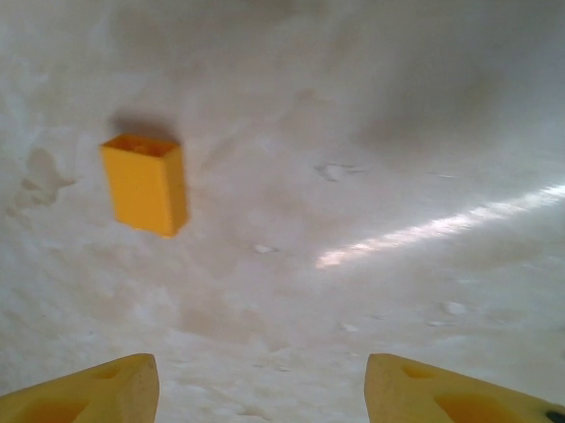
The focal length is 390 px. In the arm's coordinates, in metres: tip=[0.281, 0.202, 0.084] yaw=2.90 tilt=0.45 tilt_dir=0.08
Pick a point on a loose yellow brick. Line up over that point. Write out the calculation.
Loose yellow brick: pixel (146, 183)
Spot straight below the gripper: (340, 218)
Gap right in the picture ≈ -0.077 m
Gap up in the picture ≈ 0.008 m
Picture right, in the arm's axes = (cos(yaw), sin(yaw)) = (cos(2.90), sin(2.90)) = (-0.971, 0.239)
Picture up, in the arm's axes = (-sin(yaw), cos(yaw)) = (-0.239, -0.971)
Move = gap right * picture right + gap up * picture up = -0.077 * (-0.971, 0.239) + 0.008 * (-0.239, -0.971) = (0.073, -0.026) m
New position = tip + move = (0.281, 0.202) + (0.073, -0.026) = (0.354, 0.176) m
Length of the move = sqrt(0.073^2 + (-0.026)^2) = 0.077 m
Lined up before the move (within 0.02 m)? 0.077 >= 0.02, so no
